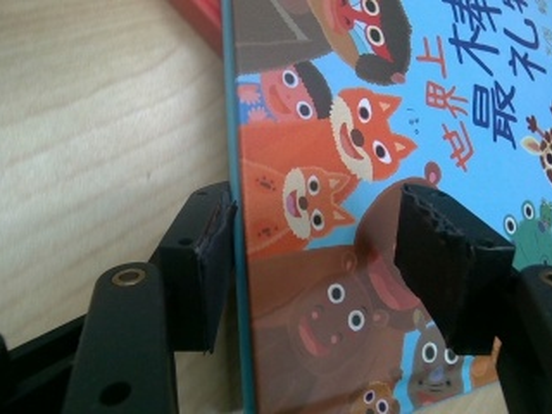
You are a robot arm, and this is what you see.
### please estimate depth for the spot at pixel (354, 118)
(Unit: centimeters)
approximately 12 cm

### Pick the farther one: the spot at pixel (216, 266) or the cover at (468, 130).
the cover at (468, 130)

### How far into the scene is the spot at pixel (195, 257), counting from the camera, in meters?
approximately 0.07 m

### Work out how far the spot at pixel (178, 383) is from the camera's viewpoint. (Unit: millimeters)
approximately 99 mm

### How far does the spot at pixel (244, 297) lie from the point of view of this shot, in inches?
approximately 4 in

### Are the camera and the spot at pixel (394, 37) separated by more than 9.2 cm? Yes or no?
yes

